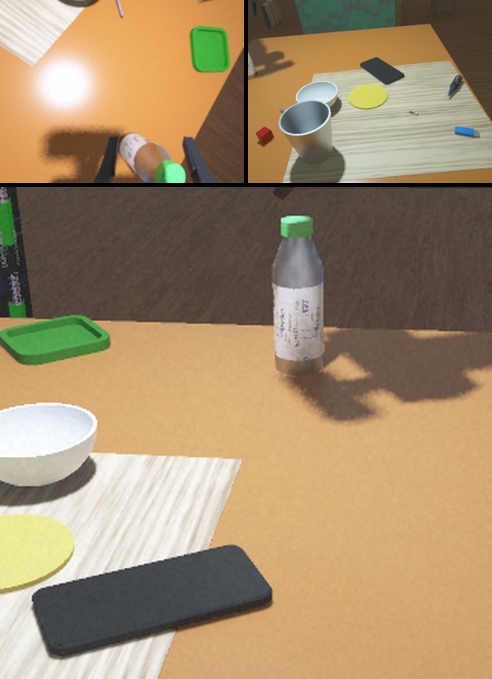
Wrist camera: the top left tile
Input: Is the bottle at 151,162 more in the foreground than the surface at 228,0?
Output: Yes.
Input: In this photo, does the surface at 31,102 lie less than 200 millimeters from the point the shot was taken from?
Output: No.
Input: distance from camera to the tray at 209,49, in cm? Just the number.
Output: 37.5
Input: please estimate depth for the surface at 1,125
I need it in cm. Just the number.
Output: 27.2
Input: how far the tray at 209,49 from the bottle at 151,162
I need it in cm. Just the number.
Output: 29.7
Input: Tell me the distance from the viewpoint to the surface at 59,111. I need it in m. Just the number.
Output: 0.293
